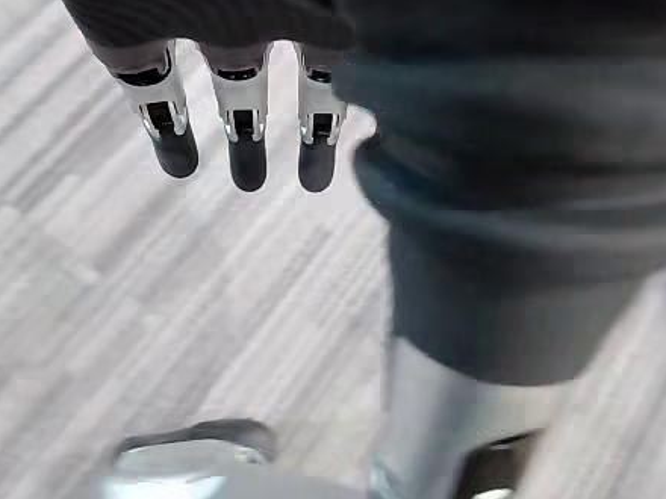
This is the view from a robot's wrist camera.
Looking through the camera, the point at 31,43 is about 57.8 cm away.
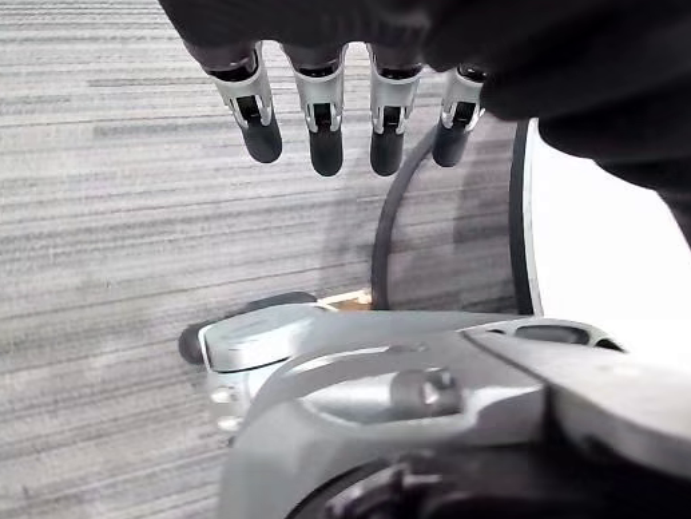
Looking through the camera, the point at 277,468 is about 11.9 cm away.
